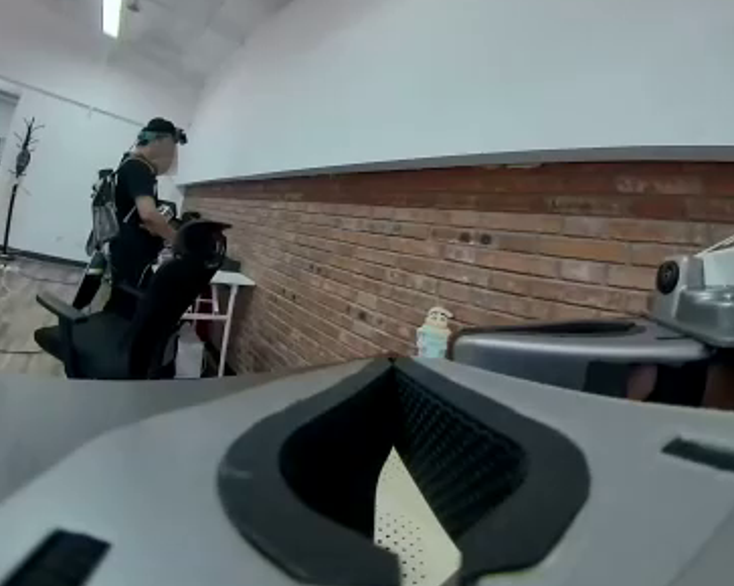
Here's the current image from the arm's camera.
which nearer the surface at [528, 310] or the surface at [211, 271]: the surface at [528, 310]
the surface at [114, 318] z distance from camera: 144 centimetres
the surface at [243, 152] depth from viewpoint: 198 centimetres
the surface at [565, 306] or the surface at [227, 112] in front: the surface at [565, 306]
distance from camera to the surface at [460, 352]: 14 centimetres
